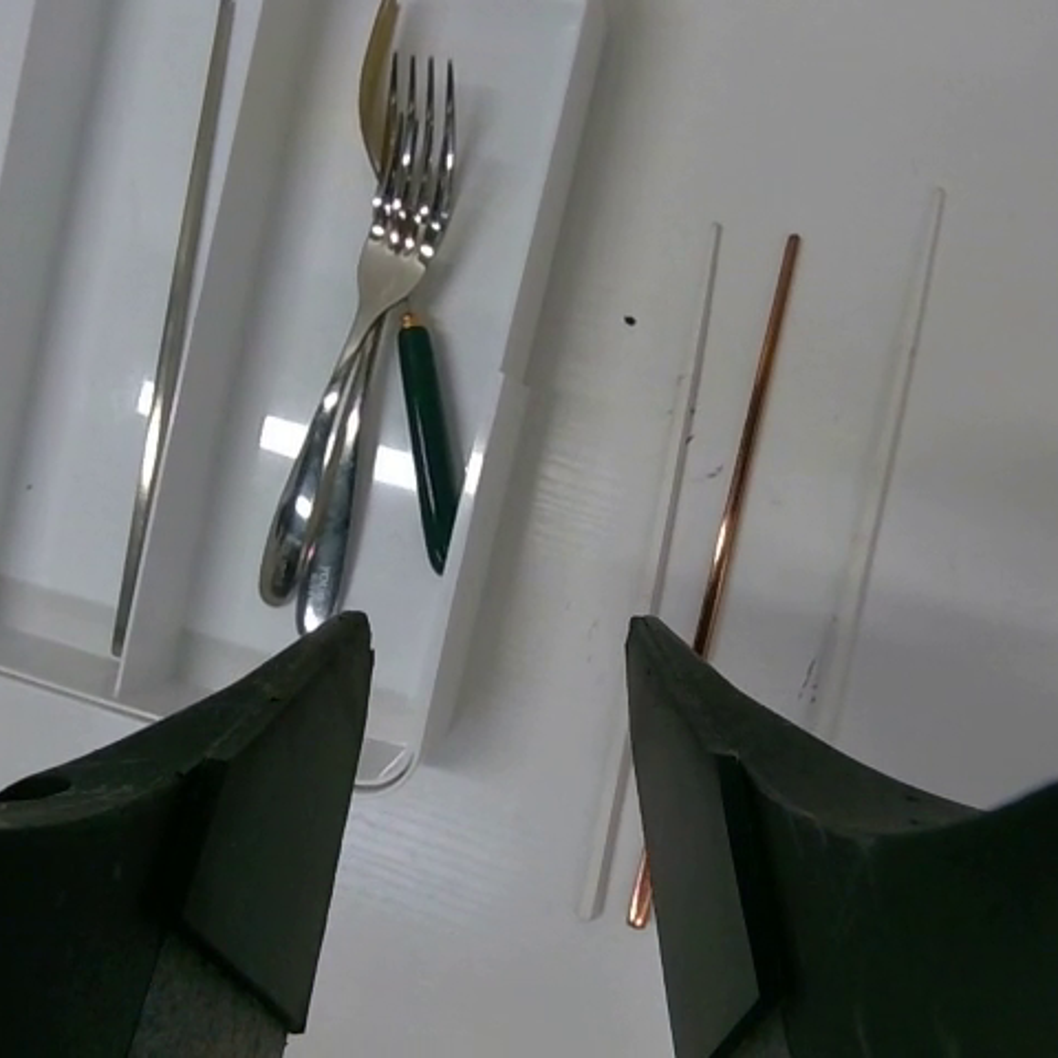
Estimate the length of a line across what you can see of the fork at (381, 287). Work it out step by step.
Physical size ≈ 18.2 cm
Endpoints: (297, 612), (435, 81)
Size in pixels = √((435 − 297)² + (612 − 81)²) = 549 px
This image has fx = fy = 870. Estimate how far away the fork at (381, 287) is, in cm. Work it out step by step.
Distance from the camera = focal length × physical size ÷ size in pixels = 870 × 18.2 ÷ 549 = 28.8 cm
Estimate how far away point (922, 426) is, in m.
0.267
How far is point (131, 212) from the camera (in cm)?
30.7
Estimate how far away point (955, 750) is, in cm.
26.8
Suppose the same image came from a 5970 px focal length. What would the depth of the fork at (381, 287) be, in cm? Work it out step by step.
Distance from the camera = focal length × physical size ÷ size in pixels = 5970 × 18.2 ÷ 549 = 197.9 cm
